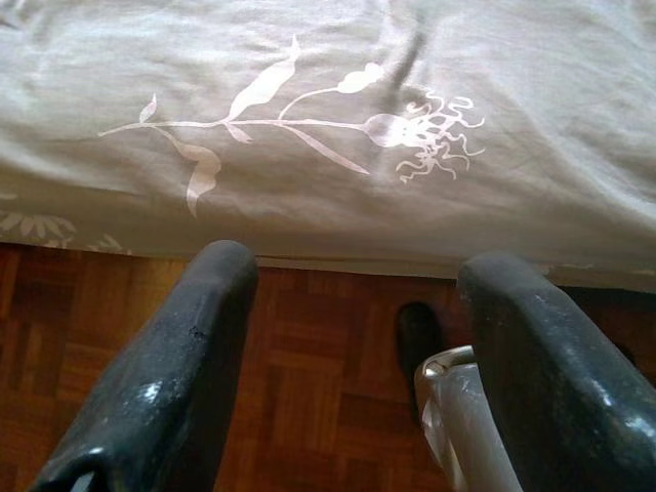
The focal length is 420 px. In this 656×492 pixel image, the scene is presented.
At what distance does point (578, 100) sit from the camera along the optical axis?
0.245m

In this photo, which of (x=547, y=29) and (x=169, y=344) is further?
(x=547, y=29)

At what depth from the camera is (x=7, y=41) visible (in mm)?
317

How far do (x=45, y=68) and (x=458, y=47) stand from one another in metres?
0.298

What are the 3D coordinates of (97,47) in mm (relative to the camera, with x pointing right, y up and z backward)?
(-172, 147, -303)

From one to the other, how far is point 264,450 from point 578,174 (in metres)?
0.672

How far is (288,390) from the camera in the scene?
2.367 ft

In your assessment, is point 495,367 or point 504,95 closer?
point 495,367

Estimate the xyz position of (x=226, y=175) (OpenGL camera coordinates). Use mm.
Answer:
(-73, 49, -288)

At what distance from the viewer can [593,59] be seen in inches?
9.67

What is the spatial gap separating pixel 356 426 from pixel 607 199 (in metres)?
0.578

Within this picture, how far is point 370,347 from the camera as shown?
708 millimetres

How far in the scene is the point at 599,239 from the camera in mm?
263

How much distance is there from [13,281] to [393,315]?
0.764 m

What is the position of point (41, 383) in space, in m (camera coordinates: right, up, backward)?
(-0.573, -0.270, -0.816)

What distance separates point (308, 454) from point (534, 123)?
652mm

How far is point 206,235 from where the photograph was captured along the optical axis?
0.332 m

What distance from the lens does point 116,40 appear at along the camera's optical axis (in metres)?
0.302

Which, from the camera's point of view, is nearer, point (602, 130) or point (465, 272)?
point (465, 272)

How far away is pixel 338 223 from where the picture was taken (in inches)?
11.47

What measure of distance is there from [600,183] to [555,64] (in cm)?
7.7

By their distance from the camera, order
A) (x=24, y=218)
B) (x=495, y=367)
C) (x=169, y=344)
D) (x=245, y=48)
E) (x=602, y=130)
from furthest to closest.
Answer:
(x=24, y=218)
(x=245, y=48)
(x=602, y=130)
(x=495, y=367)
(x=169, y=344)

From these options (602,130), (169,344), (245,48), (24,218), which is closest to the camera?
(169,344)
